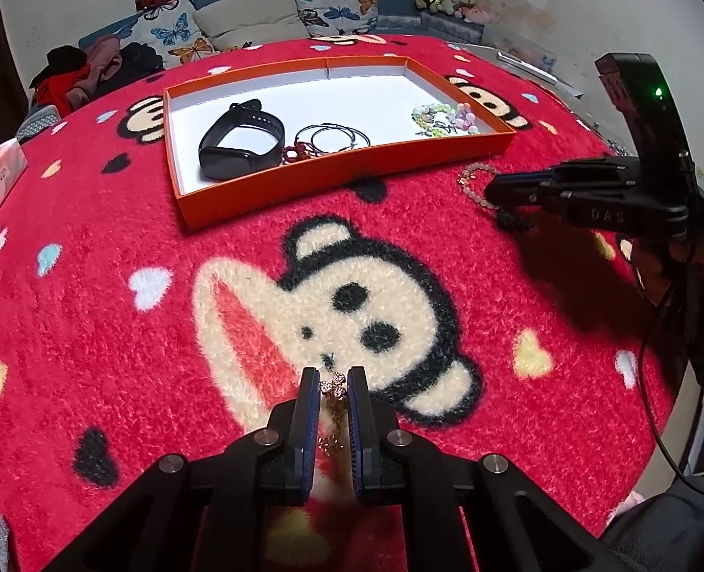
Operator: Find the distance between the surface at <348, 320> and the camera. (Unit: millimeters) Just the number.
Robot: 163
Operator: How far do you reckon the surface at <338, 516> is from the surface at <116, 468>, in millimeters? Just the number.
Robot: 114
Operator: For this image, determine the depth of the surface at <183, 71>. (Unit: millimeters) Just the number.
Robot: 332
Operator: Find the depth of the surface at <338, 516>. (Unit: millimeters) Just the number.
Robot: 113
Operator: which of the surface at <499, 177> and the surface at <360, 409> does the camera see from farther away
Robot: surface at <499, 177>
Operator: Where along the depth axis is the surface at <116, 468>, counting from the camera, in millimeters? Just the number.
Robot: 105
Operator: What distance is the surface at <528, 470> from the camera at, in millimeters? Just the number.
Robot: 128
